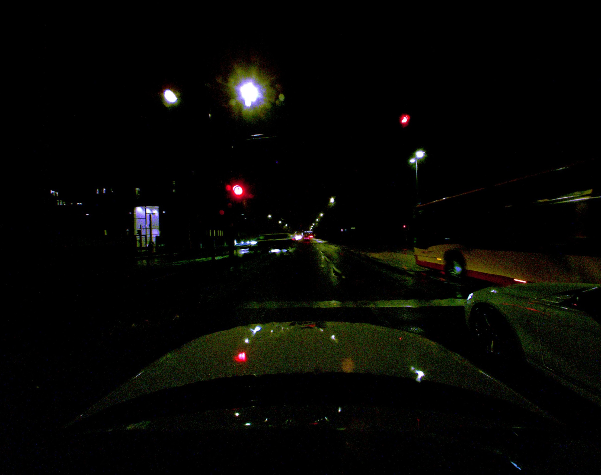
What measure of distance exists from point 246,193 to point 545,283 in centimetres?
831

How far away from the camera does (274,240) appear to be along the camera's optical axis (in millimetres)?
23460

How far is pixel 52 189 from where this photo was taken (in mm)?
2970

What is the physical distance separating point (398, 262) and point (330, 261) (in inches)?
150

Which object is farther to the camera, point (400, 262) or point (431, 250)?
point (400, 262)

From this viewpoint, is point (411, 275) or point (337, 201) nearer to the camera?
point (411, 275)

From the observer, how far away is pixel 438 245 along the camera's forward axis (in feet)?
26.8

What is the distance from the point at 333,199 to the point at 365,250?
3361cm

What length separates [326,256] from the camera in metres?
16.6

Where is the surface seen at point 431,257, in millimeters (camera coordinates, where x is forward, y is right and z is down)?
(8643, 4871, 813)

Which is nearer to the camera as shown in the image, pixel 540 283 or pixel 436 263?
pixel 540 283

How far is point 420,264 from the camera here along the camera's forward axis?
9.37 meters

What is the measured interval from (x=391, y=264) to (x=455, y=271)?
15.7ft

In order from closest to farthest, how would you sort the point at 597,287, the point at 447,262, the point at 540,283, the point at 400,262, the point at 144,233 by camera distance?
1. the point at 597,287
2. the point at 540,283
3. the point at 447,262
4. the point at 400,262
5. the point at 144,233

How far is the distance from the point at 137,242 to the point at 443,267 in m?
38.1

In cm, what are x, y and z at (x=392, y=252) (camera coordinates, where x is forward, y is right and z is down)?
(1851, 724, 132)

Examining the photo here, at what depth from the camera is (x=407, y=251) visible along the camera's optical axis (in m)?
19.2

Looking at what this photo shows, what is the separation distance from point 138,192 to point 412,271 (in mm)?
49871

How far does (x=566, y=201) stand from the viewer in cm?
567

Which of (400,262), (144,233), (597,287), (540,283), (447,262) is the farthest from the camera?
(144,233)

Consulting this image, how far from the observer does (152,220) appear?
2864 cm

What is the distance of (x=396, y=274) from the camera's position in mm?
8708

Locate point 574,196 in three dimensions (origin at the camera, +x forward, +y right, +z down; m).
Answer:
(4.83, 5.80, -0.85)
